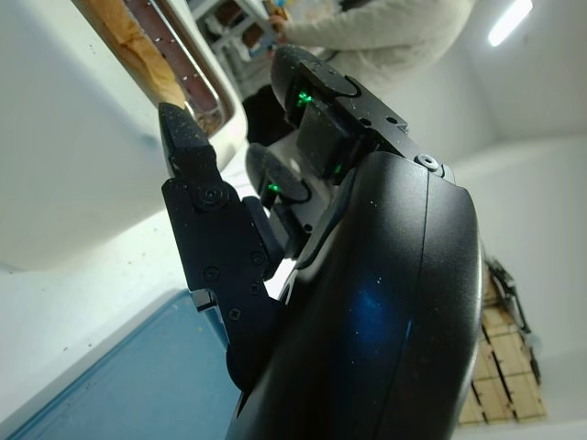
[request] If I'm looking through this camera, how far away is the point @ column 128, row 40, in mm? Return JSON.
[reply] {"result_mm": 125}
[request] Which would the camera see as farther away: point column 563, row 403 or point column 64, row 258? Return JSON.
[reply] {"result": "point column 563, row 403"}
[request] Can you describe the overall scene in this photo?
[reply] A black robotic hand with jointed fingers and small green lights reaches over a white surface, with a flat blue object below it and a white, rounded-edged container at the upper left. Someone in pale clothing is partly visible in the background. The room has white walls, a bright ceiling light and stacked tan boxes or blocks off to the right.
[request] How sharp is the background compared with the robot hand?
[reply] Blurrier than the hand
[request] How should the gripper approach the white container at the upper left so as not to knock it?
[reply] Move in slowly and keep the fingers clear of its rim until they are lined up.
